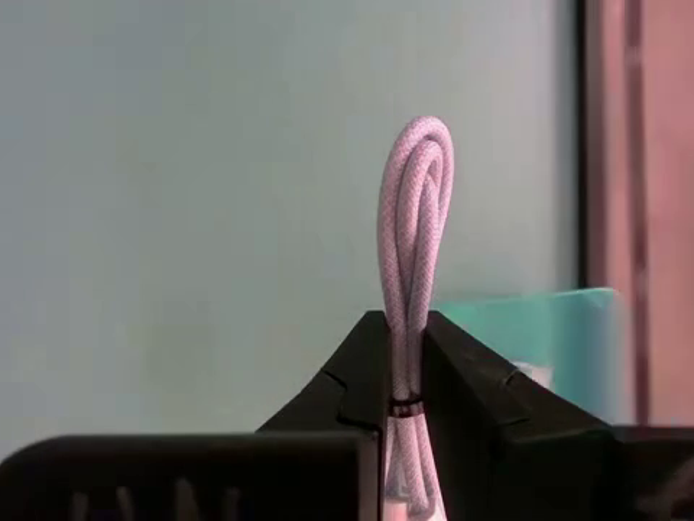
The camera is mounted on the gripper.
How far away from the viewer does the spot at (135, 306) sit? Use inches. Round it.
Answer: 10 inches
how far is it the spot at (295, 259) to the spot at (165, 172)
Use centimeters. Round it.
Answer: 9 centimeters
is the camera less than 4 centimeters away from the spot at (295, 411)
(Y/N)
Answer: N
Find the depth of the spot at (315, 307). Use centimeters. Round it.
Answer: 29 centimeters
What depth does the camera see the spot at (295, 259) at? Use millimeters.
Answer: 290 millimeters
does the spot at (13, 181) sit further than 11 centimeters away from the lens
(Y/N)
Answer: Y
